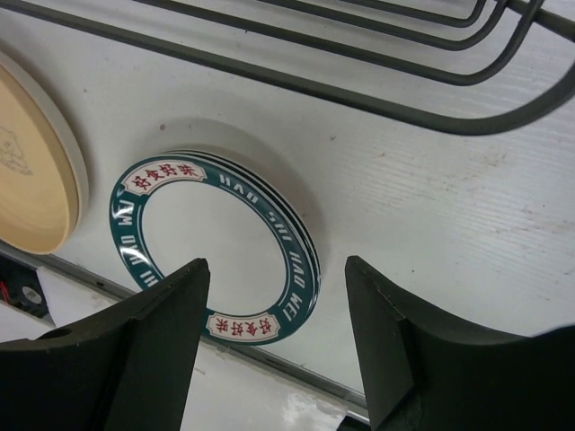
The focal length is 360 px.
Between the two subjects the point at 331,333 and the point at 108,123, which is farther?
the point at 331,333

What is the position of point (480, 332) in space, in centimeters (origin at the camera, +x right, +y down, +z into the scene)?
(3.8, 2.3, 6.9)

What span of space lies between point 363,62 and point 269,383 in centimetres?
33.2

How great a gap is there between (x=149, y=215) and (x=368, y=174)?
0.18m

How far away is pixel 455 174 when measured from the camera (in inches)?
8.05

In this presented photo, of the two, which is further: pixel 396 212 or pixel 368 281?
pixel 396 212

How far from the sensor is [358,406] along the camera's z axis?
35.6cm

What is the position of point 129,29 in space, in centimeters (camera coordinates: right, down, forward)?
(-10.4, -12.4, 23.0)

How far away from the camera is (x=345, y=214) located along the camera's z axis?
0.24 m

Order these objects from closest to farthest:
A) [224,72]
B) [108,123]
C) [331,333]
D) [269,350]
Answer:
[224,72], [108,123], [331,333], [269,350]

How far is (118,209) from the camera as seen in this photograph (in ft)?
0.93

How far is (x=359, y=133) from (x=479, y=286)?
0.13 metres

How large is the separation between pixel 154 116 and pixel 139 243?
113 millimetres

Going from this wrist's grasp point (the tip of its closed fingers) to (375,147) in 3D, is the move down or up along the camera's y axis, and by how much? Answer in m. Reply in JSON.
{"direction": "up", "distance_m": 0.061}

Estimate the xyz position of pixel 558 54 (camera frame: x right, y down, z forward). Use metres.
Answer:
(0.123, -0.075, 0.160)

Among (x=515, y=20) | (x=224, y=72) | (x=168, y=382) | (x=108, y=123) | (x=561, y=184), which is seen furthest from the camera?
(x=108, y=123)

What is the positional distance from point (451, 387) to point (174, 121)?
247 mm

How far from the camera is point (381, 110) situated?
0.20m

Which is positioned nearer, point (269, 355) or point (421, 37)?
point (421, 37)

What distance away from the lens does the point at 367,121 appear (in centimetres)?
20.7

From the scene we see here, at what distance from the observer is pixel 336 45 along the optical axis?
0.19 m

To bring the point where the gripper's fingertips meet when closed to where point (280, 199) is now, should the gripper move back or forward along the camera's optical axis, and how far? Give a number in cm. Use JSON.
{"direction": "forward", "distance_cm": 8.1}

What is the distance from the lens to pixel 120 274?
0.38 meters

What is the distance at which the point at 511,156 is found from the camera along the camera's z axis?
18.9 cm

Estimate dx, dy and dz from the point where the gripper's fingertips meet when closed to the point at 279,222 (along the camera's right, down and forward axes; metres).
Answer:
(-0.001, -0.017, 0.085)

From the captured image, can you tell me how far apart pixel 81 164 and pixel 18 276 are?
0.28 metres

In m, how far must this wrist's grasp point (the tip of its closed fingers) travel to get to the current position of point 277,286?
0.14
